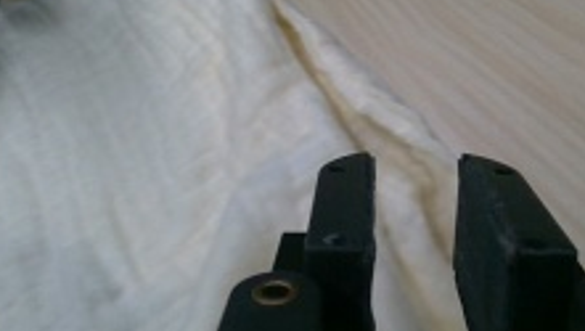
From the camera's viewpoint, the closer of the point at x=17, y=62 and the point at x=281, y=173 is the point at x=281, y=173.
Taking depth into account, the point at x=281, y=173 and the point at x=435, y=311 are 0.066 metres apart.
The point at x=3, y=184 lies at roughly 0.211 metres from the camera.
